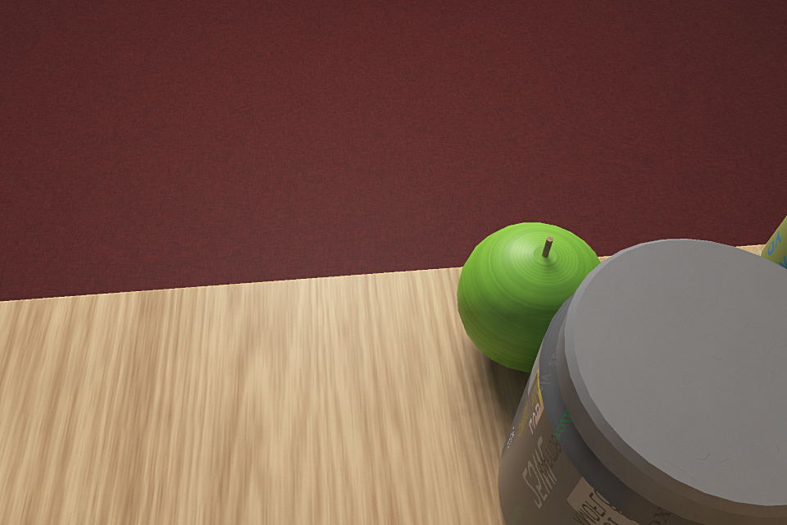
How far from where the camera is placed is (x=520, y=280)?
0.842 ft

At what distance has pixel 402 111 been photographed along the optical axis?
153.3 centimetres

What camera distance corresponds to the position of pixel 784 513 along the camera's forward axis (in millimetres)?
148

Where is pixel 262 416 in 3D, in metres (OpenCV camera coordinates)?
(-0.056, 0.066, 0.283)

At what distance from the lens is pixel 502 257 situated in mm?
264

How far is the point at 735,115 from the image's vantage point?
60.31 inches

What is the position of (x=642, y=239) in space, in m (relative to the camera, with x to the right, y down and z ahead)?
(0.492, -0.046, 1.311)

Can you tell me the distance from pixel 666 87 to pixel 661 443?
63.74 inches

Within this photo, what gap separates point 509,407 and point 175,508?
0.142m

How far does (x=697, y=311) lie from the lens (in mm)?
179

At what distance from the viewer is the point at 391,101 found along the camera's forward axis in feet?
5.103

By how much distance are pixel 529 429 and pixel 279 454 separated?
11.7 cm

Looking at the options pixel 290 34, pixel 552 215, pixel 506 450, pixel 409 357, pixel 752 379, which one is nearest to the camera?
pixel 752 379

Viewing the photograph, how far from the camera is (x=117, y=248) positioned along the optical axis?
1.290 metres

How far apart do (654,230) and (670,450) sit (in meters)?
1.259

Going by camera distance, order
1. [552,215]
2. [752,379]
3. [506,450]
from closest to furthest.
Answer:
1. [752,379]
2. [506,450]
3. [552,215]

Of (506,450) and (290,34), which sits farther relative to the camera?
(290,34)

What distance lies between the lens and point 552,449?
0.183 m

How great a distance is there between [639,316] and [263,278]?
1.117 m

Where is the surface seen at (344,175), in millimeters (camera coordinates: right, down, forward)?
(-104, -186, 1412)

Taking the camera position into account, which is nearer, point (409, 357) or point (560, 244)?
point (560, 244)

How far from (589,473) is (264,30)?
1.724 metres
